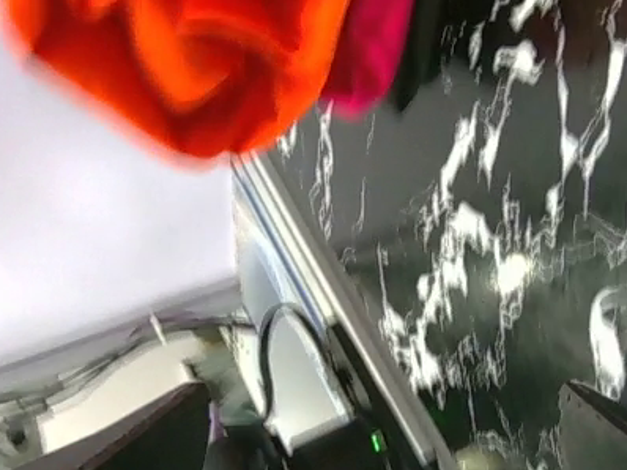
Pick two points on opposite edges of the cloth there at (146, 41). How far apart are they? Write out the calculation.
True span ≈ 9.2 cm
Edge pixels: (16, 41), (336, 41)
Apparent span = 336 - 16 = 320 px
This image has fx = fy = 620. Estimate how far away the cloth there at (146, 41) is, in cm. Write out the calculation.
Depth = focal length × true span / apparent span = 620 × 9.2 / 320 = 17.8 cm
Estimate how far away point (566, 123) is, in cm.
19.9
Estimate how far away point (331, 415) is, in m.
0.591
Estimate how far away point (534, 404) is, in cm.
27.3
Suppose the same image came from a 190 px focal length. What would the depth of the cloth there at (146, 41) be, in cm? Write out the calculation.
Depth = focal length × true span / apparent span = 190 × 9.2 / 320 = 5.5 cm
